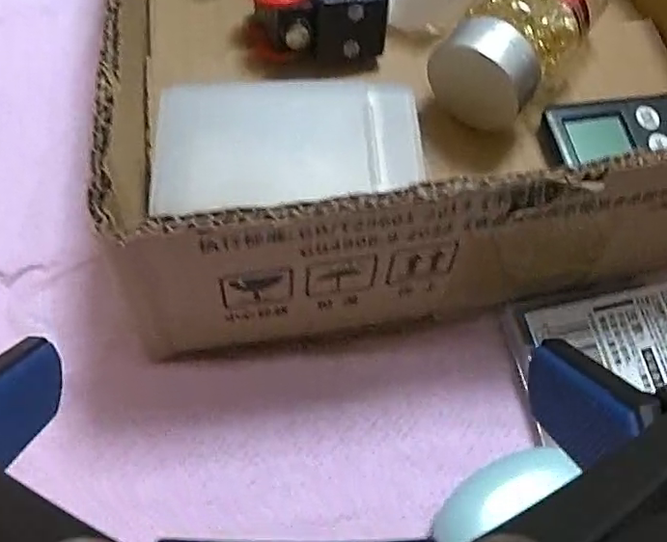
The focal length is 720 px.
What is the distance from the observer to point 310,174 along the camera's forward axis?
206 mm

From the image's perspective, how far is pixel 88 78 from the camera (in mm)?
294

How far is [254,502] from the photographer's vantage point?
210 millimetres

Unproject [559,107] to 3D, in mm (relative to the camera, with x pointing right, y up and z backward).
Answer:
(90, 63, -270)

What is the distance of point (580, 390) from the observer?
0.12 metres

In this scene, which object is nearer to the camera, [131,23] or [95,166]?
[95,166]

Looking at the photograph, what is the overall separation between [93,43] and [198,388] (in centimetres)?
17.4

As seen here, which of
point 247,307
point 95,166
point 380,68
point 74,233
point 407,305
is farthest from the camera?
point 380,68

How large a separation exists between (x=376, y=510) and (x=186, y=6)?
0.23 m

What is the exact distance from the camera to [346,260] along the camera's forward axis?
196 mm

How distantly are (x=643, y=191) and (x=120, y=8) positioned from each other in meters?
0.18

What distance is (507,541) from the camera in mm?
67

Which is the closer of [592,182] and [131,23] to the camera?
[592,182]

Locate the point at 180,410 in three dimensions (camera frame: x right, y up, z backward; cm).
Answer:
(-4.8, -4.5, -22.3)

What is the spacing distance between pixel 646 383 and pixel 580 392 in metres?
0.13

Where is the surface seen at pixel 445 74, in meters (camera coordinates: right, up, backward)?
(0.041, 0.070, -0.251)

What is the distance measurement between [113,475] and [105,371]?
36 millimetres

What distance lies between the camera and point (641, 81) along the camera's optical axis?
29.2 cm

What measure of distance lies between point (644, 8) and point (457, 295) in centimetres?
19.9

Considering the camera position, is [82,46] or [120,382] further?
[82,46]

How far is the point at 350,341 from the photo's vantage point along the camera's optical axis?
9.42 inches

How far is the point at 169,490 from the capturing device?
0.689 feet

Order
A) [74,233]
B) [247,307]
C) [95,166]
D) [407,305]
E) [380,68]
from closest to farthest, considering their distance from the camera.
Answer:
[95,166], [247,307], [407,305], [74,233], [380,68]
